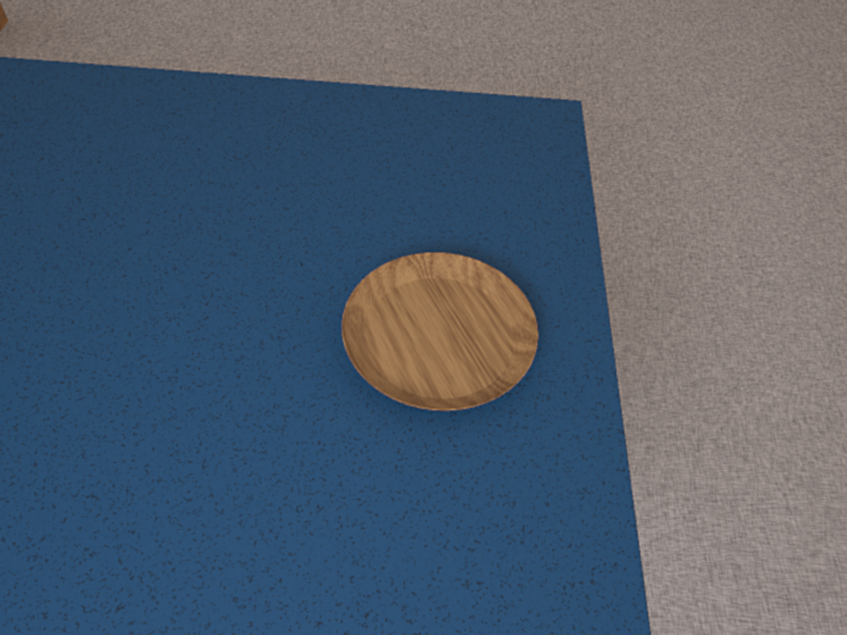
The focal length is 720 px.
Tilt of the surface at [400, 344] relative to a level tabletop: 0 degrees
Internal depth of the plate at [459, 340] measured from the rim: 17 millimetres
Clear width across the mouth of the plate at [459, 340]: 197 millimetres
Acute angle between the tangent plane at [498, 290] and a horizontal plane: 33 degrees
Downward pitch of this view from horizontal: 52 degrees
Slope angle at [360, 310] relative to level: 32 degrees
